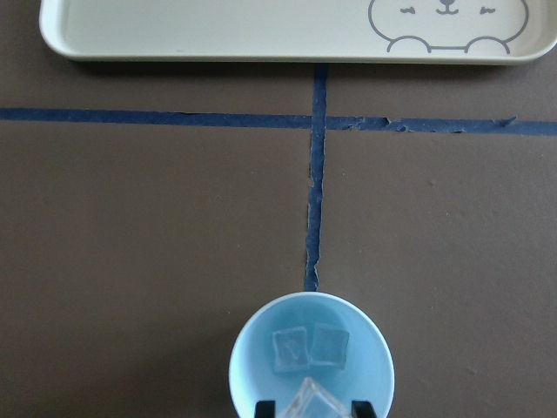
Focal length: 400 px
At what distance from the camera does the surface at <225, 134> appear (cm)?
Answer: 29.3
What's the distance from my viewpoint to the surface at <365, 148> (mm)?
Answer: 284
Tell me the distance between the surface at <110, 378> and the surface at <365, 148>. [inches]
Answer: 9.4
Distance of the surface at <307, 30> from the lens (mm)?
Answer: 297
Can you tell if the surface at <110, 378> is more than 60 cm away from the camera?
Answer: No.
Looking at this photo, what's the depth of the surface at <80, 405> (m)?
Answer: 0.276
